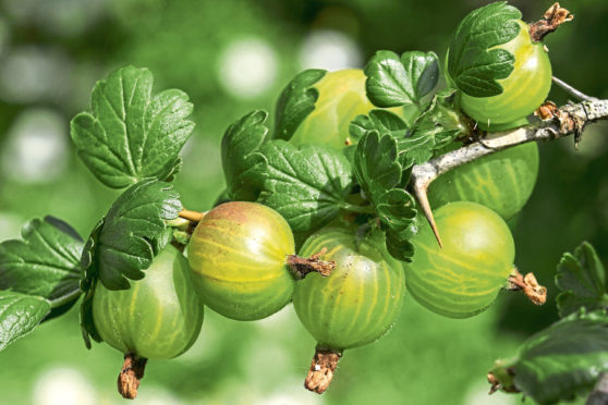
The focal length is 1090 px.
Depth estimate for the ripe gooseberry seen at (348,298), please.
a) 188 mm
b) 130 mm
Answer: a
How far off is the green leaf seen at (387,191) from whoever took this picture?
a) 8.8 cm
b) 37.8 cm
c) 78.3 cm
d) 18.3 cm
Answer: d
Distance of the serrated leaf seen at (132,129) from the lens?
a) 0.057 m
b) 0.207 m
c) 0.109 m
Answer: b
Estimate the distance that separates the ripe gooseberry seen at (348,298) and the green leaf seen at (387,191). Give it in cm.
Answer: 2.0 cm
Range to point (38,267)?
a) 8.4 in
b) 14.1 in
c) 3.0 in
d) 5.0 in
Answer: a
